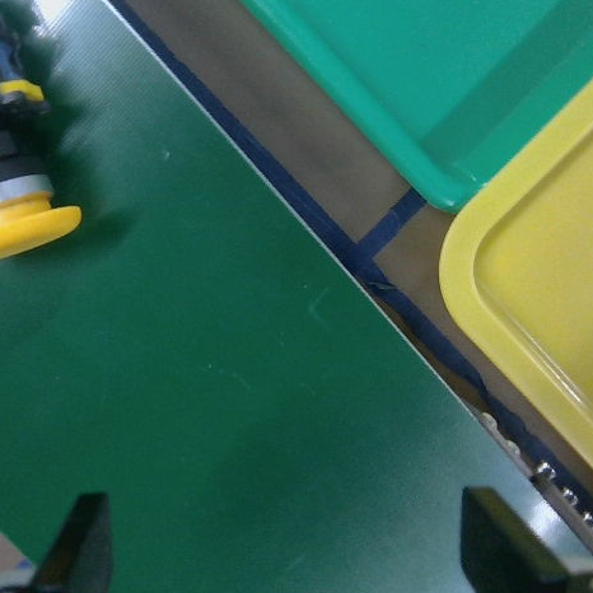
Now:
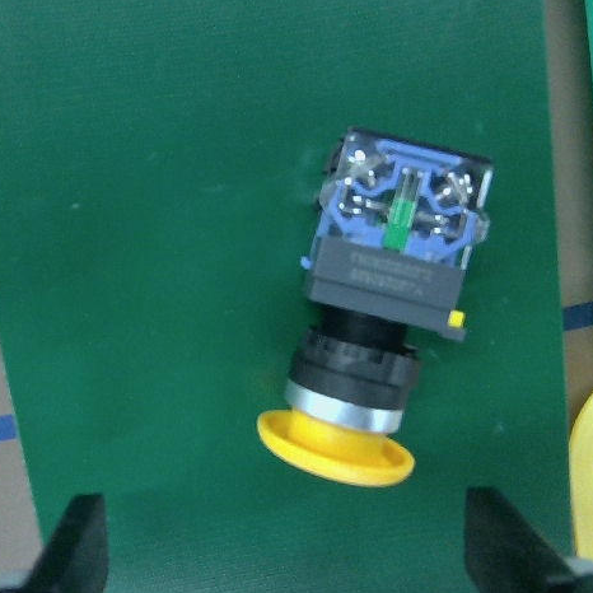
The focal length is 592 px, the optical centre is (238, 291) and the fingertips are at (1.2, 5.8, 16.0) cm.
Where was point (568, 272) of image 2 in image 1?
[368, 192]
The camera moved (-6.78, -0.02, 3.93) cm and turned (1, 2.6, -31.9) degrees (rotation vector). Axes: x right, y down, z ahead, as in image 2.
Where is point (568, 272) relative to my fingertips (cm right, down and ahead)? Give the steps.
Match in image 1: (368, 192)
Lens distortion: small
With the camera's turn undone = (368, 192) rotated by (-1, -2.6, 31.9) degrees = (371, 278)
Shift in x = 371 - 568 = -197 px
Pixels from centre = 371 - 238 = 133 px
Depth = (focal length · move right - pixels from centre · move ahead) / shift = (592 · (-6.78) - 133 · 3.93) / (-197) = (-4013.76 - 522.69) / (-197) = -4536.45 / (-197) = 23.0 cm
Right of the camera = (x - centre x) · depth / focal length = (568 - 238) · 23.0 / 592 = 12.8 cm
Down from the camera = (y - centre y) · depth / focal length = (272 - 291) · 23.0 / 592 = -0.7 cm
From the fingertips = (right, down, depth) - fingertips = (12.8, -0.7, 23.0) - (1.2, 5.8, 16.0) = (11.6, -6.5, 7.0) cm
If I closed now, would that point be between the fingertips? no
